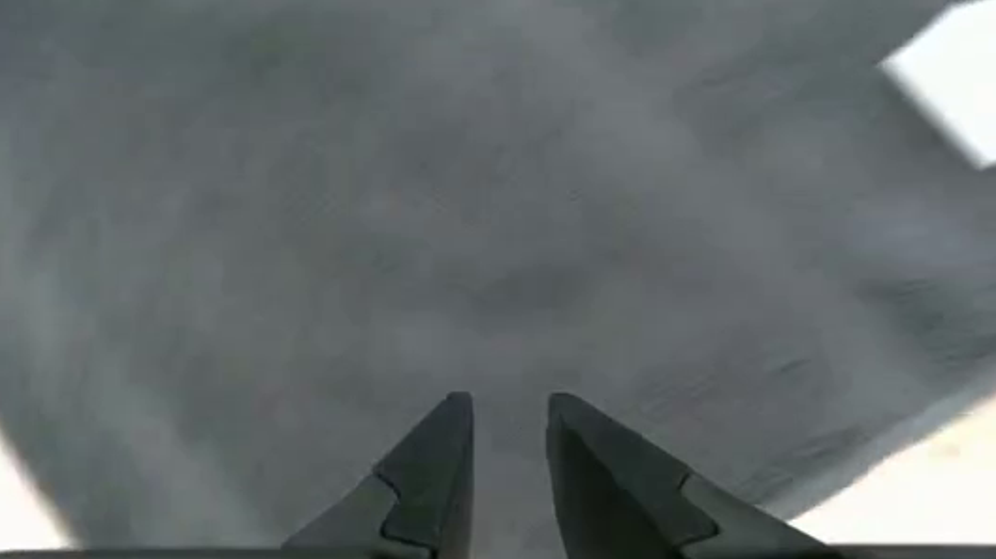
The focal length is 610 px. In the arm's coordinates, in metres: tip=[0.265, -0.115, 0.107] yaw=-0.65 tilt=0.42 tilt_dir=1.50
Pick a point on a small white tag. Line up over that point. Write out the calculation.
Small white tag: pixel (978, 68)
Where the gripper would land: (560, 370)
Error right in the picture ≈ 0.125 m
Error up in the picture ≈ 0.094 m
Picture right, in the arm's axes = (cos(yaw), sin(yaw)) = (cos(-0.65), sin(-0.65)) = (0.796, -0.605)
Picture up, in the arm's axes = (-sin(yaw), cos(yaw)) = (0.605, 0.796)
Move = error right × picture right + error up × picture up = 0.125 × (0.796, -0.605) + 0.094 × (0.605, 0.796) = (0.156, -0.001) m
New position = tip + move = (0.265, -0.115) + (0.156, -0.001) = (0.421, -0.116) m
Length of the move = √(0.156² + (-0.001)²) = 0.156 m
Lined up already (within 0.02 m)? 0.156 ≥ 0.02, so no
